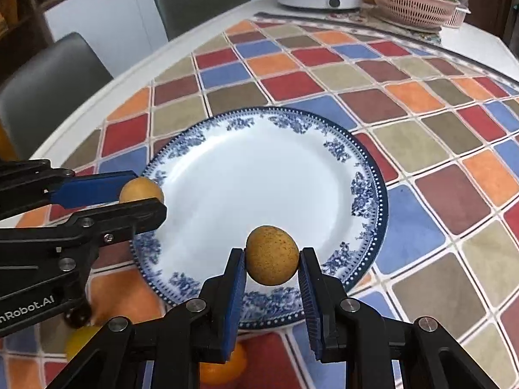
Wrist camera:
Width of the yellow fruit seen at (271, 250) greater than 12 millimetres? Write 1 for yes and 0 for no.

1

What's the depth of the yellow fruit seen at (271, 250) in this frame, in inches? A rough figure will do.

about 4 inches

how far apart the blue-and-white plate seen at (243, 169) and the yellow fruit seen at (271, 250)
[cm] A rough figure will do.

about 13 centimetres

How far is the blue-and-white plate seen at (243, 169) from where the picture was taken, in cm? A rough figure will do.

about 24 centimetres

